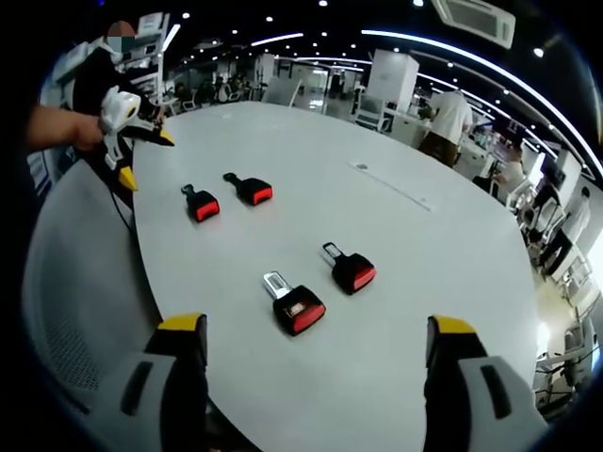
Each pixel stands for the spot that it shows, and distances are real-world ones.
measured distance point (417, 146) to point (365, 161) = 104 inches
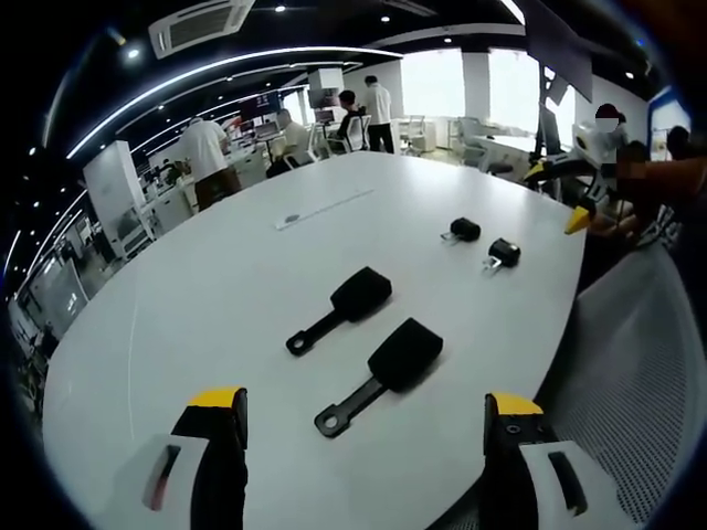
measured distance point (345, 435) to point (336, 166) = 36 inches
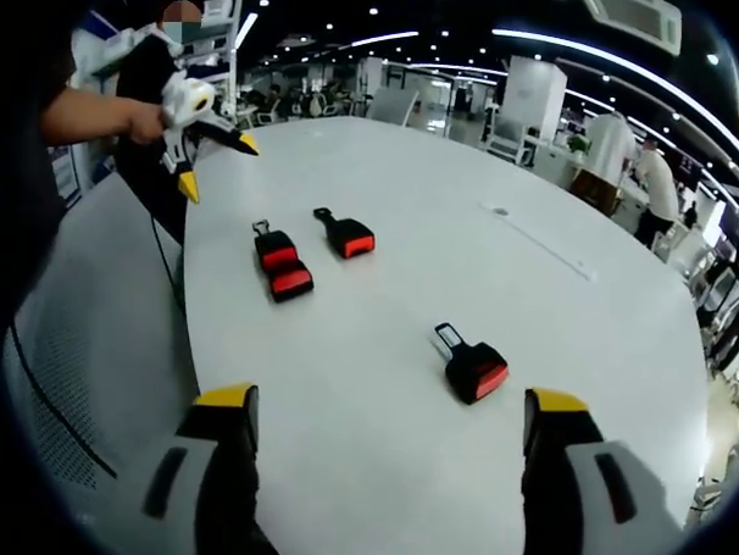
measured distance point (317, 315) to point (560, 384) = 11 inches
